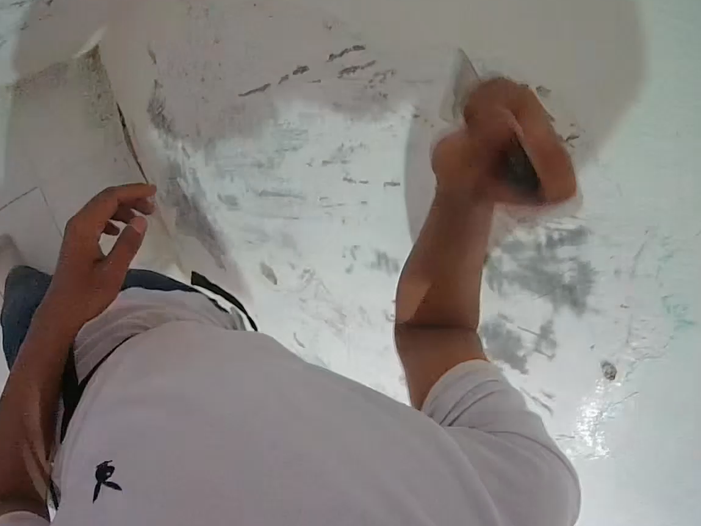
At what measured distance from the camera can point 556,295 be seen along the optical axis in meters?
0.400

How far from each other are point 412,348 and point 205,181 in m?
0.665

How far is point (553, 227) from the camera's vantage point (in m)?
0.370

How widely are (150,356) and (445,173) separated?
10.52 inches

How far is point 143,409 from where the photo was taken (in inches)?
8.77

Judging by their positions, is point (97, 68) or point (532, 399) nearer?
point (532, 399)

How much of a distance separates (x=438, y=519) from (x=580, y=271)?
12.44 inches

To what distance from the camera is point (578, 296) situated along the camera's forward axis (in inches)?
14.88

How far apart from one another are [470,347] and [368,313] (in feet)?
1.002

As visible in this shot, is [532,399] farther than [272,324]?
No

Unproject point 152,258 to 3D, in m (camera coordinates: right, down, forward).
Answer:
(-0.747, -0.026, 1.291)

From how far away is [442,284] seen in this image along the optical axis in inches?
14.42

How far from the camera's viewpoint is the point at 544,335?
0.434 metres

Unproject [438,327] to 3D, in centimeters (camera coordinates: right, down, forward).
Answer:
(9.9, 7.1, 40.8)

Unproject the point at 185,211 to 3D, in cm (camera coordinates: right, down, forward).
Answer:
(-47.8, -15.7, 101.7)

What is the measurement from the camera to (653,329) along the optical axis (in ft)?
1.047

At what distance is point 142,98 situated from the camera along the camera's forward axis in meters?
0.854

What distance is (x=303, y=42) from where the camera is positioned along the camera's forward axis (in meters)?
0.452

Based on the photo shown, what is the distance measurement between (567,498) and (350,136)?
47.5cm

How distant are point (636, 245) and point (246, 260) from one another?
80.8 centimetres
